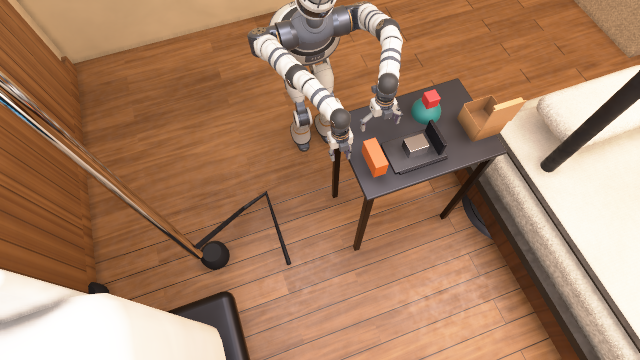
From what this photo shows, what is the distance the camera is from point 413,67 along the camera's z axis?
8.764 feet

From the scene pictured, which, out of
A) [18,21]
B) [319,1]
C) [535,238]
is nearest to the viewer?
[319,1]

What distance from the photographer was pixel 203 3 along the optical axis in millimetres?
2677

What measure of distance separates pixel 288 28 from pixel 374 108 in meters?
0.52

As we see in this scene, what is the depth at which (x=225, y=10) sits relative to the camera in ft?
9.14

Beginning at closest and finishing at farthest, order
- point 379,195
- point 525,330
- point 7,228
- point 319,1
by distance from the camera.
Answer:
point 319,1, point 379,195, point 7,228, point 525,330

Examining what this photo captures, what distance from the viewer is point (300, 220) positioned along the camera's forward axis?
7.156 ft

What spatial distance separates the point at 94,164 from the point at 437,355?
1.73 m

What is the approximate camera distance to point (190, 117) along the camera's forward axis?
250.9 cm

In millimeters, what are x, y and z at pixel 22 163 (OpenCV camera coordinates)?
(-1358, -75, 1714)

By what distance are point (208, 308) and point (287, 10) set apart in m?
1.43

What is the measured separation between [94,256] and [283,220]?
42.20 inches

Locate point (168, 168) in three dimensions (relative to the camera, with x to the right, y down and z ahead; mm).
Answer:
(-945, -72, 2343)

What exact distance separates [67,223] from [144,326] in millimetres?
1394

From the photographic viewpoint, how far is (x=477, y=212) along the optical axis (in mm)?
2150

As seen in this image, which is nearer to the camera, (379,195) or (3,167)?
(379,195)

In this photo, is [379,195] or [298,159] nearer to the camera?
[379,195]

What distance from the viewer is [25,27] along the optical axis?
2.15 metres

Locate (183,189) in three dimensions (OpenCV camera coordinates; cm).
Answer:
(-82.8, 5.8, 227.8)

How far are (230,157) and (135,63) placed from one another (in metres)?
1.10

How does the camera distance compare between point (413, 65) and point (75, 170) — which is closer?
point (75, 170)

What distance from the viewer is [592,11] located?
111.41 inches

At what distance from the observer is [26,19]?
2294 millimetres
